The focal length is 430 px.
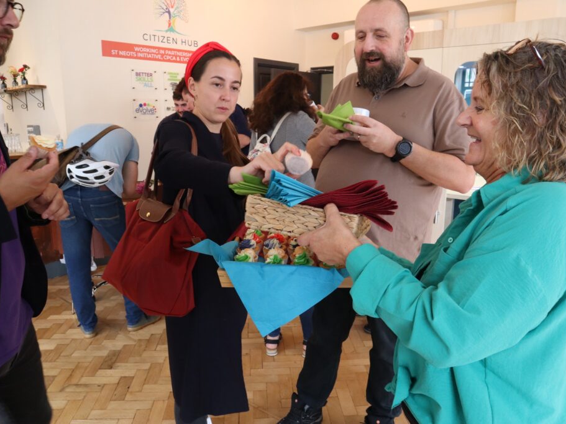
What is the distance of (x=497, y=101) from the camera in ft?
3.01

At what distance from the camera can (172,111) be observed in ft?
19.1

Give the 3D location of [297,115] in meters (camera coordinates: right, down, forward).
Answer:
(0.09, -0.61, 2.73)

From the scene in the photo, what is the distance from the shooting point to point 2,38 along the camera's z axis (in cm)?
108

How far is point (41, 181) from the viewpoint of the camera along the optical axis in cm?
104

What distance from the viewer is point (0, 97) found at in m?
6.90

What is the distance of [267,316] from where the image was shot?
1.14 meters

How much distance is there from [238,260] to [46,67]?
5.23m

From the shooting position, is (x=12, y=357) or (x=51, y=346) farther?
(x=51, y=346)

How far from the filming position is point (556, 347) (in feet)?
2.85

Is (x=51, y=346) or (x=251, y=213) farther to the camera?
(x=51, y=346)

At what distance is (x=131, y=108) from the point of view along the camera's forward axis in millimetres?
5532

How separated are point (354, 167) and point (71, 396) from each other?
6.72 ft

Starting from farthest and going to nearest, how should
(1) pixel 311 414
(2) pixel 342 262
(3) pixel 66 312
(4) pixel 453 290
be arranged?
(3) pixel 66 312 → (1) pixel 311 414 → (2) pixel 342 262 → (4) pixel 453 290

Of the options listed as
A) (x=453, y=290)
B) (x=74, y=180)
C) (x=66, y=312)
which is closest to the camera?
(x=453, y=290)

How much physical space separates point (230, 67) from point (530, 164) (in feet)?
3.53

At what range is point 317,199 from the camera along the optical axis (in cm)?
115

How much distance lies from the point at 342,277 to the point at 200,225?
0.64 metres

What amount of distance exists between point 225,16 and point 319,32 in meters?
2.01

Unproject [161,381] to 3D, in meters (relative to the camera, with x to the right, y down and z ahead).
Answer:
(-0.73, 1.02, 2.62)

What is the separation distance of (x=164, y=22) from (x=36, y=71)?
174 cm

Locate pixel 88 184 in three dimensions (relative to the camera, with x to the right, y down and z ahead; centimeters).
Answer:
(-126, -18, 283)

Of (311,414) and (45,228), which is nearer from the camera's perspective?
(311,414)
